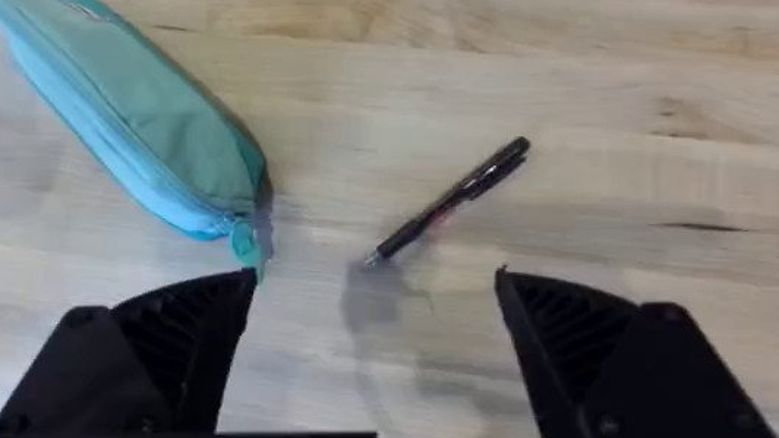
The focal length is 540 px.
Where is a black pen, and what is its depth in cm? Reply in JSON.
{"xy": [508, 158], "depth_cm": 36.5}
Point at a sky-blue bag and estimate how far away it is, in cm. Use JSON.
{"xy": [174, 151], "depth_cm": 32.3}
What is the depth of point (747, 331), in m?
0.353
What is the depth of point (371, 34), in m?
0.389
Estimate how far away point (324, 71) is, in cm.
39.3
